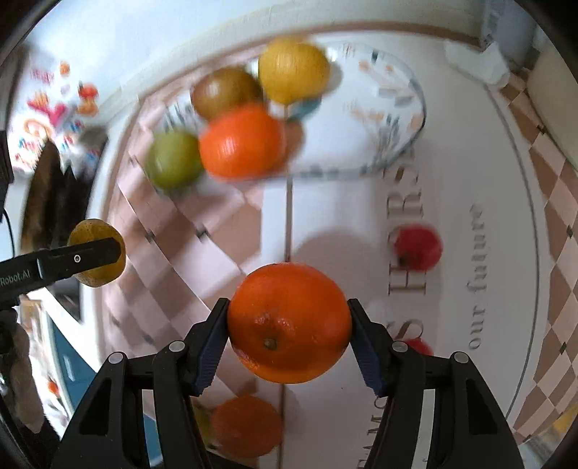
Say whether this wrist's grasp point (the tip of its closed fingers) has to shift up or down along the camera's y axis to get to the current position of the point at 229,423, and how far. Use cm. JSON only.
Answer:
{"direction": "down", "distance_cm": 8.8}

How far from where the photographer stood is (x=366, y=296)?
0.146 metres

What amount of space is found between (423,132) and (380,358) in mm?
176

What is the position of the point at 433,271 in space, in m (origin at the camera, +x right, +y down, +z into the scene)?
(0.103, 0.019, 0.132)

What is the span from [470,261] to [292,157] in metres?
0.161

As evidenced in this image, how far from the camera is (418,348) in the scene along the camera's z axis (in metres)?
0.112

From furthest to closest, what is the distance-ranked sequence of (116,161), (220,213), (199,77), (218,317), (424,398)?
1. (116,161)
2. (199,77)
3. (220,213)
4. (424,398)
5. (218,317)

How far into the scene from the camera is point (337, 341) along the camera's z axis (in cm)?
8.7

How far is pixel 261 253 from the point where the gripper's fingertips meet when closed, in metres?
0.059

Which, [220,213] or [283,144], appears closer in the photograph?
[283,144]

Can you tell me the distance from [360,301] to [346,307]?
0.058 metres

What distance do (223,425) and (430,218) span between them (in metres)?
0.211

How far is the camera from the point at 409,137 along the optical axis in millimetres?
121

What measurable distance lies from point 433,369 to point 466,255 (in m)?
0.107

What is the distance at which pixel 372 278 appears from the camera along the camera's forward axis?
146 millimetres

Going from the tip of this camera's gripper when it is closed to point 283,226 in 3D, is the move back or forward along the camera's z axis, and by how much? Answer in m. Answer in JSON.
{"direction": "forward", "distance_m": 0.043}

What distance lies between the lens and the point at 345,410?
13.6cm

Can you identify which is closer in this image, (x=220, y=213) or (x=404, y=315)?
(x=404, y=315)

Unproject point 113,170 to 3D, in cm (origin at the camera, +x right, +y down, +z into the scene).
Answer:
(-30.9, -13.3, 29.0)

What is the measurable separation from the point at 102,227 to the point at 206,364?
0.442ft

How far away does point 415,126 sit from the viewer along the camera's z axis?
12.2 centimetres

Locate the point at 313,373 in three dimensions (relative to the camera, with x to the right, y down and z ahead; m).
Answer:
(0.011, 0.056, 0.086)

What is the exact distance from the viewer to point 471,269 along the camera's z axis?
0.122 m

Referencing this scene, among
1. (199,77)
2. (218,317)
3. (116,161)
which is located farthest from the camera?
(116,161)

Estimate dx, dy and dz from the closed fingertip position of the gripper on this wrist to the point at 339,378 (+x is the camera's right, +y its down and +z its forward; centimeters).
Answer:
(3.7, 6.3, 1.3)

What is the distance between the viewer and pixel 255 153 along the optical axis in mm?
132

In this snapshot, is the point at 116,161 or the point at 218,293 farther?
the point at 116,161
